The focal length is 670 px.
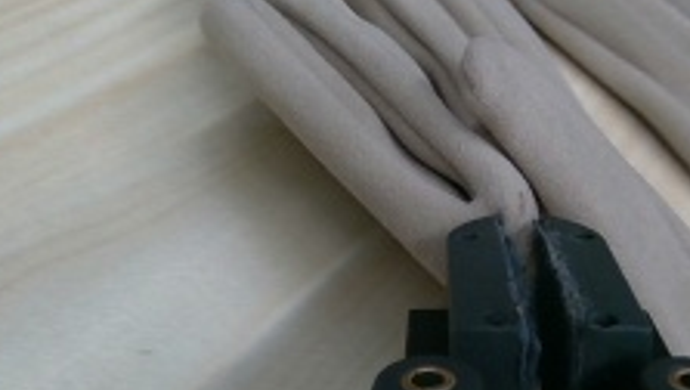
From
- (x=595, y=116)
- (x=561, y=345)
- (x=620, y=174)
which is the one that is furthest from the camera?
(x=595, y=116)

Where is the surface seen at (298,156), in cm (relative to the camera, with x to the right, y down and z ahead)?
(-0.9, -0.8, 15.0)

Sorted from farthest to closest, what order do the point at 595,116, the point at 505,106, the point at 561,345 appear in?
1. the point at 595,116
2. the point at 505,106
3. the point at 561,345

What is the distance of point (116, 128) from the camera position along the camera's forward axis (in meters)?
0.15

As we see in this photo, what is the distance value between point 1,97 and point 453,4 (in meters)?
0.10

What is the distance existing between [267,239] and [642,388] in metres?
0.09

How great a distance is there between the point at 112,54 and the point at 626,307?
0.406ft

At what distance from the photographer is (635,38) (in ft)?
0.58

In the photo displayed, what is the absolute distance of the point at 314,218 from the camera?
14.3 centimetres

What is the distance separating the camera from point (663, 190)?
0.16m

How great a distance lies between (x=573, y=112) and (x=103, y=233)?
103 millimetres

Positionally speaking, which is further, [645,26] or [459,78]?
[645,26]

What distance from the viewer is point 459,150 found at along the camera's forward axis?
0.12 meters

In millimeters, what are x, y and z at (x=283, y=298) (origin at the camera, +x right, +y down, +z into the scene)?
(-11, 20, 132)

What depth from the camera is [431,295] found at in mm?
133

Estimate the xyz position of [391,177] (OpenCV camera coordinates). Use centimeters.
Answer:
(0.8, -0.3, 11.7)

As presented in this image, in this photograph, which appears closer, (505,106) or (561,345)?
(561,345)

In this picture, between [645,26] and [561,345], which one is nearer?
[561,345]

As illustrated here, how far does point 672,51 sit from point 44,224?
156 millimetres

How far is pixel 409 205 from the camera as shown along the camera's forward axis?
4.49 inches

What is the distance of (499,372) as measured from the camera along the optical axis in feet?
0.24

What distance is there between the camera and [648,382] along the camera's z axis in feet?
0.22
